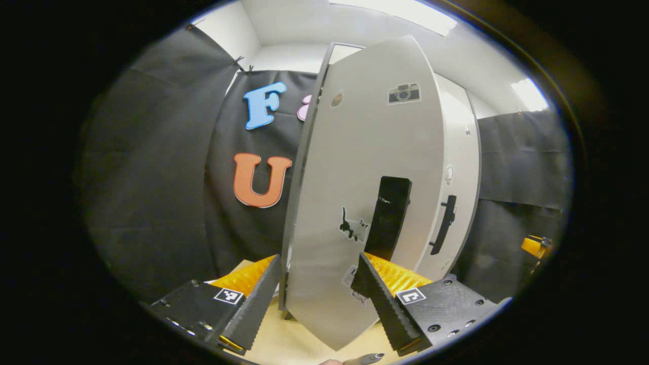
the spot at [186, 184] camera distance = 573 mm
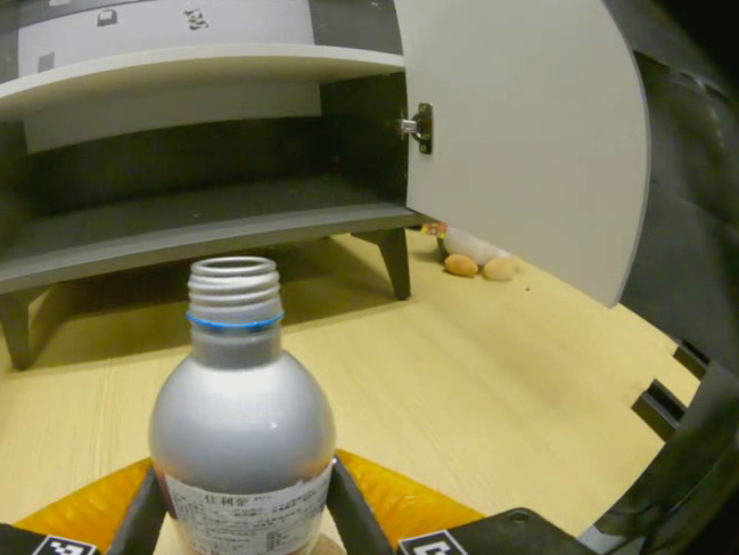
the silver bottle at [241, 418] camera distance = 84 mm
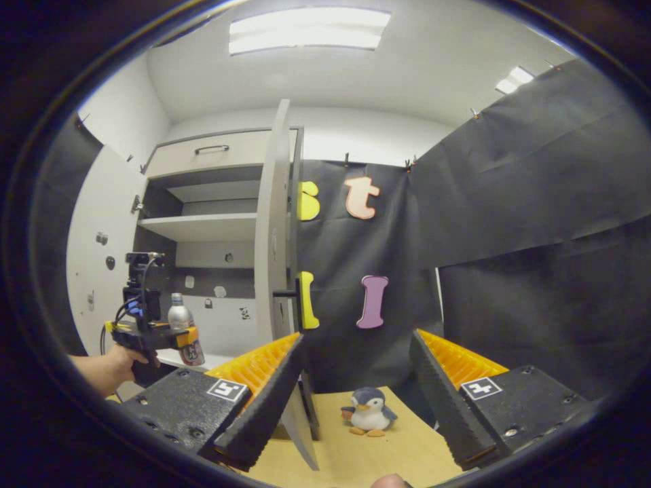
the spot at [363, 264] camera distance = 1031 mm
